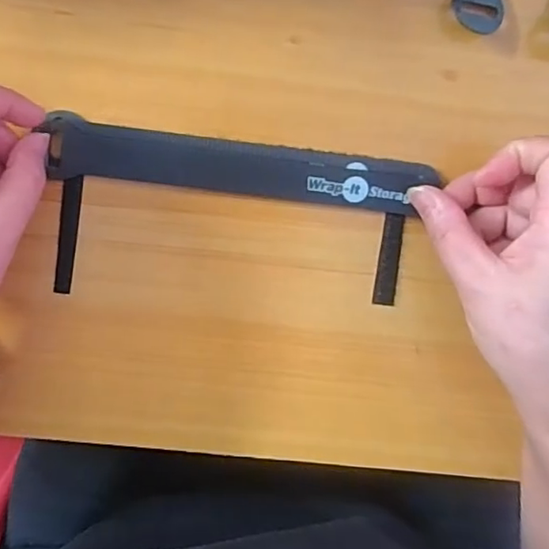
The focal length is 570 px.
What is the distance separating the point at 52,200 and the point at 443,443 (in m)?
0.242

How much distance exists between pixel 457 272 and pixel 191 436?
157mm

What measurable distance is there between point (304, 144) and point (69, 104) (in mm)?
118

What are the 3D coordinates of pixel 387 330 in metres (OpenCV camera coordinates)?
(0.056, 0.025, 0.306)

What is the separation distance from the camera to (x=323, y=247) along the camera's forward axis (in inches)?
11.33

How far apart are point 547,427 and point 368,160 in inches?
5.48

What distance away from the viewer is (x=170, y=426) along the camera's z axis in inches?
11.99

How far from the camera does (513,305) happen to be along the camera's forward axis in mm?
249

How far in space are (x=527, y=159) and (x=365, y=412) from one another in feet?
0.498

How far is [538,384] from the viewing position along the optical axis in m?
0.253

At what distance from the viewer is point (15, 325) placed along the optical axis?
0.280 meters

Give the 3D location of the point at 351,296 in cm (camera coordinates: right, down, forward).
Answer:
(3.7, 0.7, 29.7)

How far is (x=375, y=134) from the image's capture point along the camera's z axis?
28.2 centimetres

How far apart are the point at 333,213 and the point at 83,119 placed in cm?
13.2

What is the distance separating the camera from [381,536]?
0.846 ft

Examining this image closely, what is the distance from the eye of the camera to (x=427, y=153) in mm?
287

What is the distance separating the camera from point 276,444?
1.022 ft

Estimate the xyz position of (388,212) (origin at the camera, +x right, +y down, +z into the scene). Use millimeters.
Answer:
(56, -35, 290)
